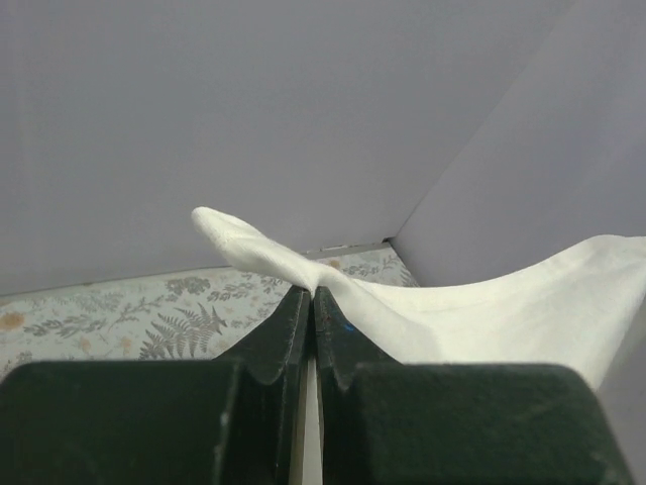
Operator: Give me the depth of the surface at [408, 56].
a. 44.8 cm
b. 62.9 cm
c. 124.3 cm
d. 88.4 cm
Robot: b
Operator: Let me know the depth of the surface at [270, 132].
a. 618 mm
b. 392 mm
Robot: a
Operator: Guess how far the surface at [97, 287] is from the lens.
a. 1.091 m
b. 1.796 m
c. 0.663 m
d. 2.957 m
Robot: c
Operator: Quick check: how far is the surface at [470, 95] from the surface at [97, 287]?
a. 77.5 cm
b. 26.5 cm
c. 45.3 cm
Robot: a
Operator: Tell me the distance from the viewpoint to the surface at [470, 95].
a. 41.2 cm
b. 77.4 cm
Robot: b
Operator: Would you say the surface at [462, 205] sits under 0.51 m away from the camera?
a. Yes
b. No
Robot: b
